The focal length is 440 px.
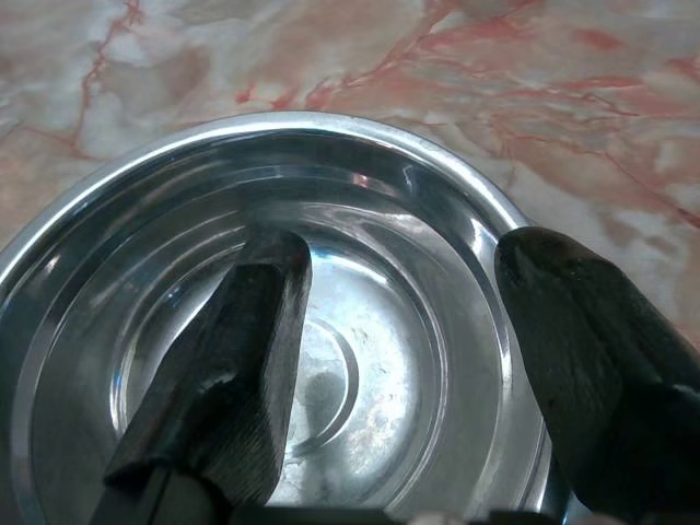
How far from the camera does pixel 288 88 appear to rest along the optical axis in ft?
0.801

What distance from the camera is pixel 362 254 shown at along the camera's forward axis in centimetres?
16.2

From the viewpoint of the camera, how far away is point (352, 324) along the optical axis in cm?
15.6

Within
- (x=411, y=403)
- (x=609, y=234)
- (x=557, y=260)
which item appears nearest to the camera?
(x=557, y=260)

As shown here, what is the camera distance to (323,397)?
0.145m

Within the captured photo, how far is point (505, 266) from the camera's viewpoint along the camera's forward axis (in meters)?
0.094

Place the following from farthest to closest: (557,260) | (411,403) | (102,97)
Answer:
(102,97) → (411,403) → (557,260)

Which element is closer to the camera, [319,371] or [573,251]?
[573,251]

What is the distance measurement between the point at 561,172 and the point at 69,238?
19.4 cm

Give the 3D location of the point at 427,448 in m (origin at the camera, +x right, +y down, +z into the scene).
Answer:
(0.024, 0.057, 0.133)

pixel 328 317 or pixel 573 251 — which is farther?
pixel 328 317

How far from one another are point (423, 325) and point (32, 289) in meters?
0.120

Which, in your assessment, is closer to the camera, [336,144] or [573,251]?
[573,251]

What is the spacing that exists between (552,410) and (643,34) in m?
0.263

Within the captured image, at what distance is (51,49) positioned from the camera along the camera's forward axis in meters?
0.292

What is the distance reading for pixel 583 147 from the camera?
0.204m

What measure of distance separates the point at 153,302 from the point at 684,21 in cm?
31.3

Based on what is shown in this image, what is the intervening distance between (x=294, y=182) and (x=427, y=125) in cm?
9.4

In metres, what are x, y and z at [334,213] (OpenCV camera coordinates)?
(-0.005, -0.016, 0.160)

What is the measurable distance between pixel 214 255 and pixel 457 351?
0.092 m

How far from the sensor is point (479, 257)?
132 millimetres

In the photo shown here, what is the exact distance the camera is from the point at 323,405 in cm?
14.4

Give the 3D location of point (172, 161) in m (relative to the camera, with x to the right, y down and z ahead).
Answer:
(-0.056, -0.031, 0.142)
